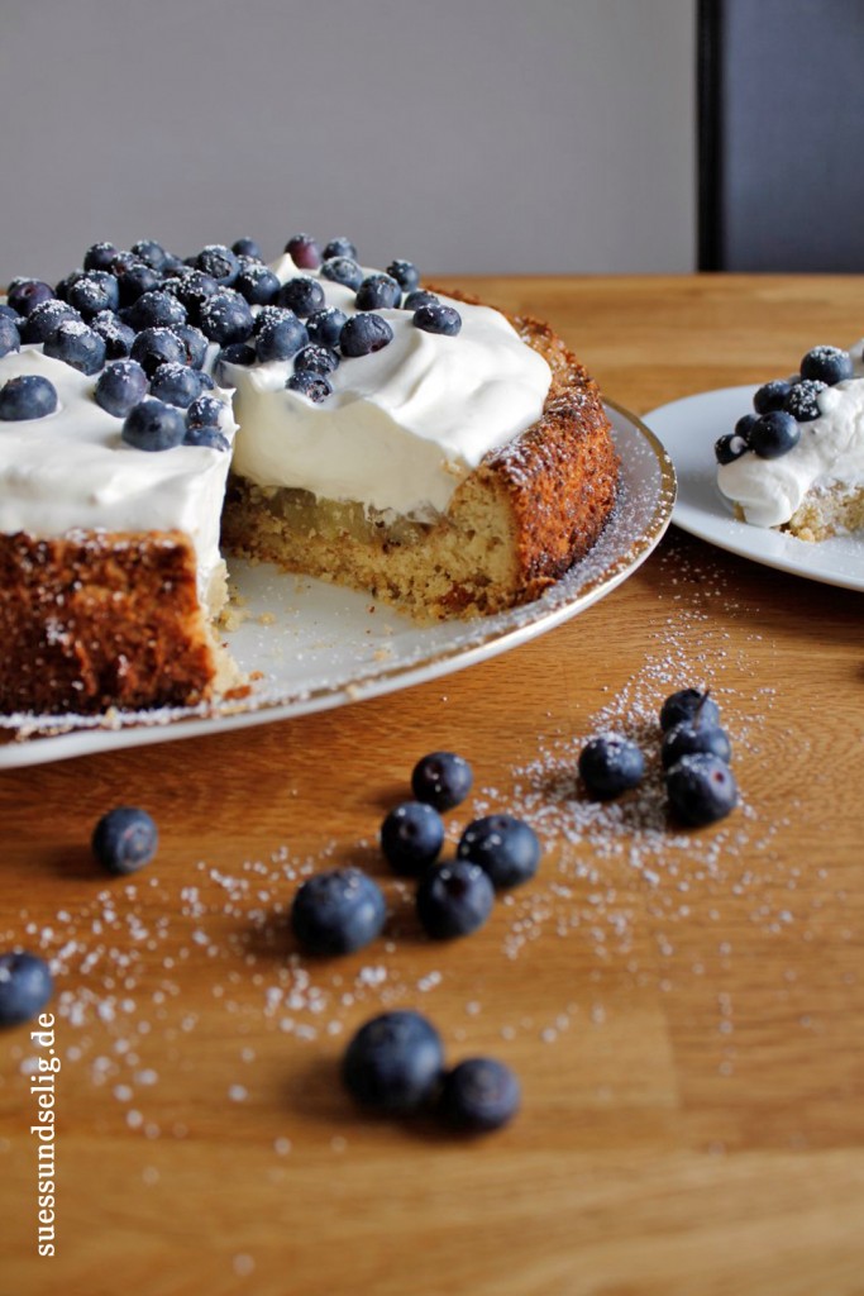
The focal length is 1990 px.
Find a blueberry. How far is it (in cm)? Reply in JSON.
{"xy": [394, 1063], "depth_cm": 30.0}
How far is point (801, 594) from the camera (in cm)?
44.2
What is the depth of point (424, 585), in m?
0.439
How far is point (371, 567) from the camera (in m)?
0.448
